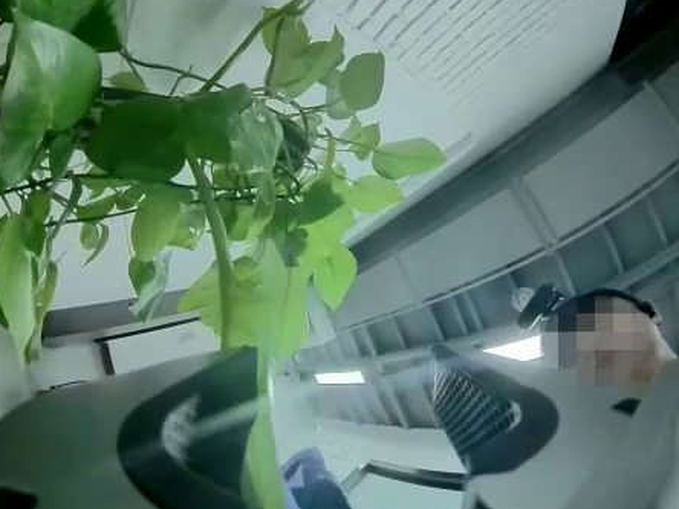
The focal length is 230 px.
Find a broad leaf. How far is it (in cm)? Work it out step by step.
Pixel: (337, 269)
Endpoints: (320, 292), (353, 259)
Apparent size = √((353 - 320)² + (292 - 259)²) = 47 px
Real size ≈ 10.9 cm
Depth = focal length · real size / apparent size = 230 · 10.9 / 47 = 53.3 cm
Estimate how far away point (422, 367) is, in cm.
271.6
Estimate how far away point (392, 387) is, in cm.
307.9
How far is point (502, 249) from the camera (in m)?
1.67
